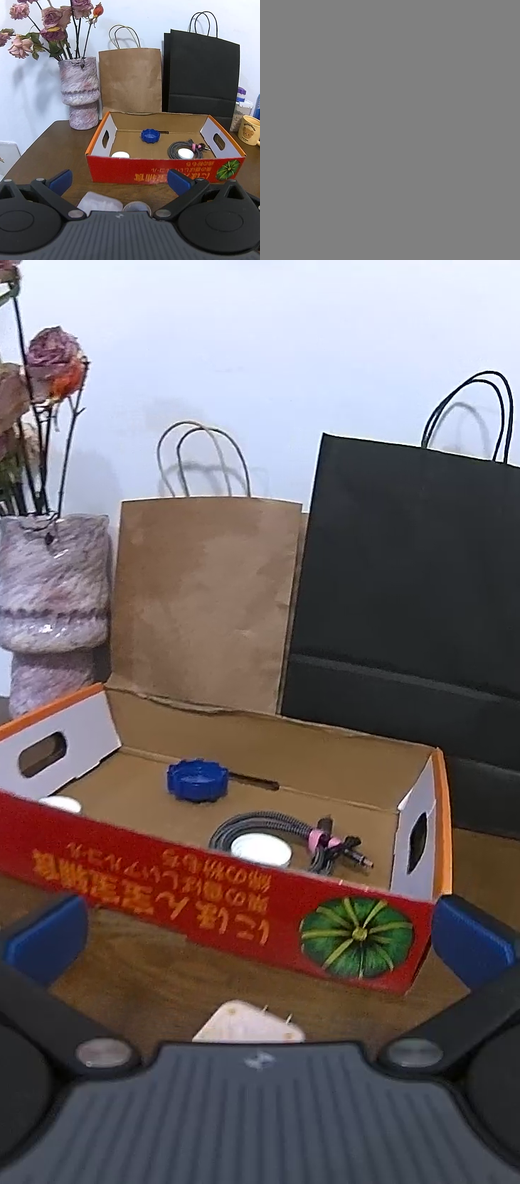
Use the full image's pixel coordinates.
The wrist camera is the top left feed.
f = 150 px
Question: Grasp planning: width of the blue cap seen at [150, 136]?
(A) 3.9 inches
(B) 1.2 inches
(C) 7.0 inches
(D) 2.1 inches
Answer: D

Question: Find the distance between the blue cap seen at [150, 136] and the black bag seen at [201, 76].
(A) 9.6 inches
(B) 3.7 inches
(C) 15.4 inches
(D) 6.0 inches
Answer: A

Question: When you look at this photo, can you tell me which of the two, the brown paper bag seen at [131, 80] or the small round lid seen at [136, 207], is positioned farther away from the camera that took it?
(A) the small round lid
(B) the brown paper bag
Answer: B

